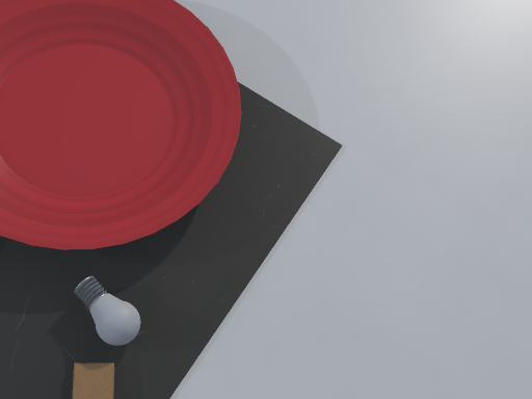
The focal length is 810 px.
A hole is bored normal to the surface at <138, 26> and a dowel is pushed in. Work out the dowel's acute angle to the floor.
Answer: 60°
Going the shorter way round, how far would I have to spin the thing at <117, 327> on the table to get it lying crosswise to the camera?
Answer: 46°
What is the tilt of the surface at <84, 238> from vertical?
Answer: 60°
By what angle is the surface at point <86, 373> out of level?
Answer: 0°
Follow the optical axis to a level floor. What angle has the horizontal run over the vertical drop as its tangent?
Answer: 27°
